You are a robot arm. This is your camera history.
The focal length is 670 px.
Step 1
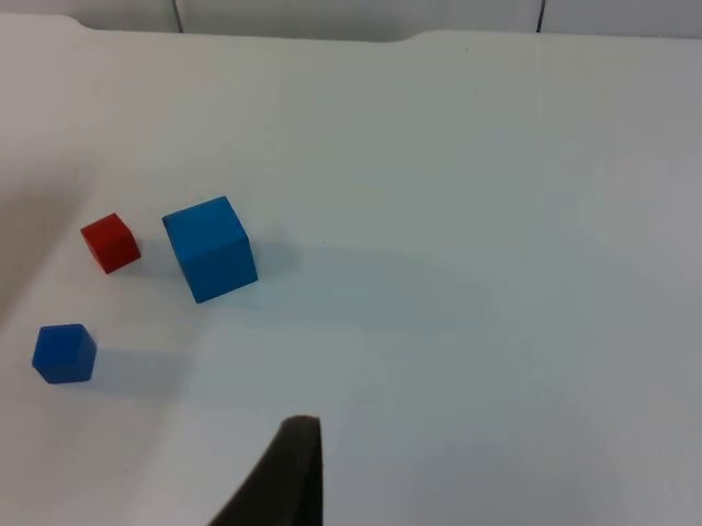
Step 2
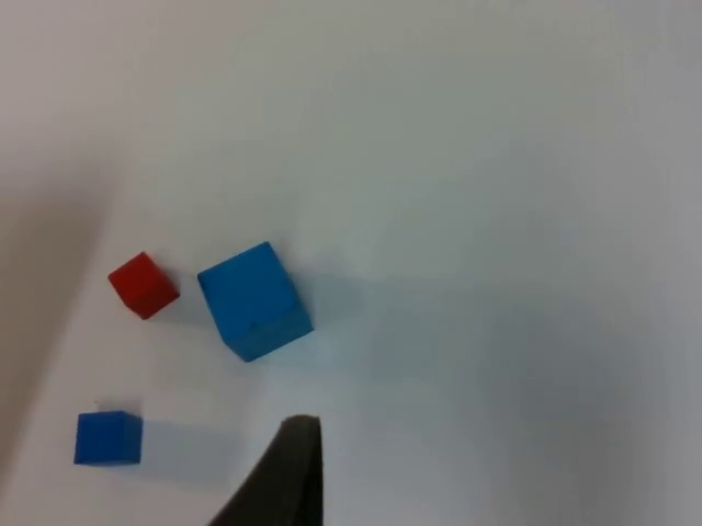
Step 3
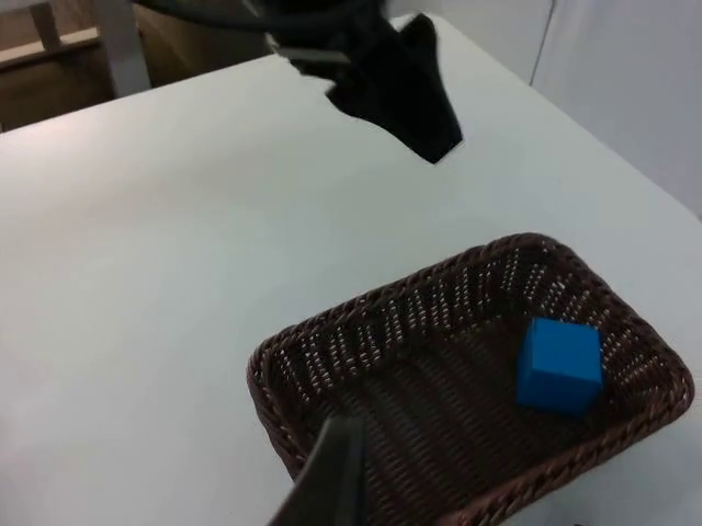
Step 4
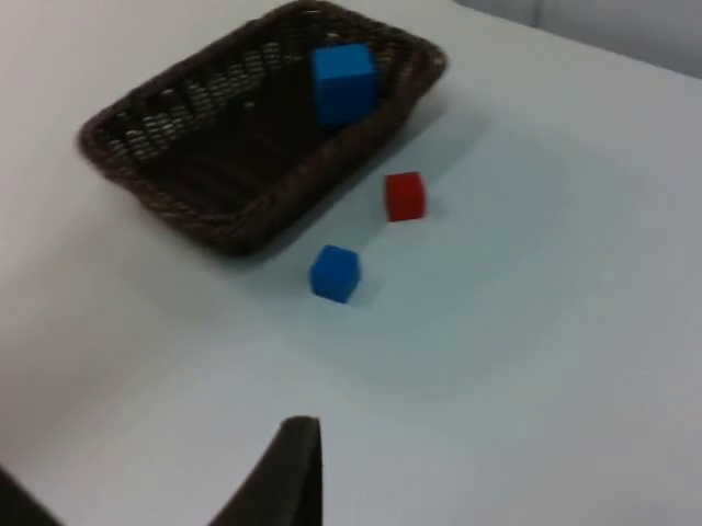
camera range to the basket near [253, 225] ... 481 millimeters.
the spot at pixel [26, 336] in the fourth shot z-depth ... 490 millimeters.
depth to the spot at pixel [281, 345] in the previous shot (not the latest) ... 494 millimeters.
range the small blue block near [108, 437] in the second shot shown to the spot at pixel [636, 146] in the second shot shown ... 393 millimeters.
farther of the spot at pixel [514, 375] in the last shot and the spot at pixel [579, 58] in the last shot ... The spot at pixel [579, 58] in the last shot.
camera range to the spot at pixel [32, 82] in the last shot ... 716 millimeters.
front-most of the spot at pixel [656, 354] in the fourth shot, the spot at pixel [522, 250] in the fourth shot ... The spot at pixel [656, 354] in the fourth shot.
